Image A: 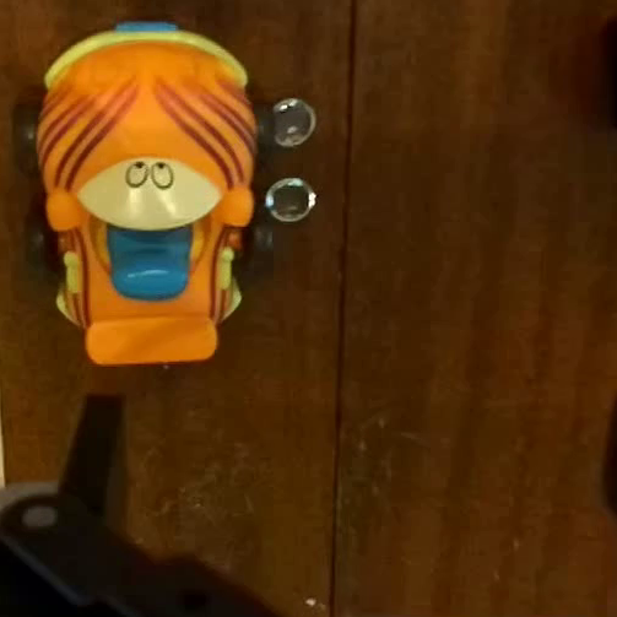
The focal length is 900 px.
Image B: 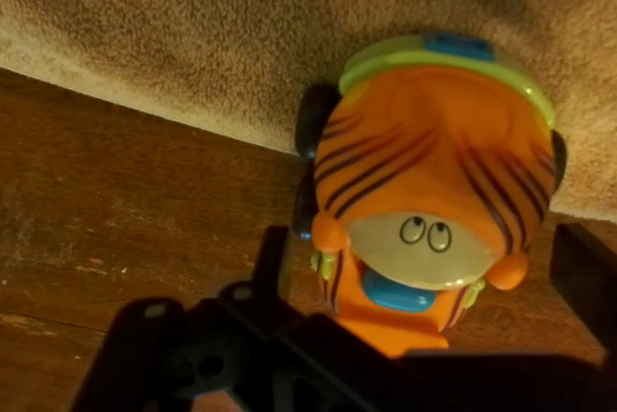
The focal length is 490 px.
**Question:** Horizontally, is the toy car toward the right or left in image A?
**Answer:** Left

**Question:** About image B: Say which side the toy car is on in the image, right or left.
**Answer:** Right

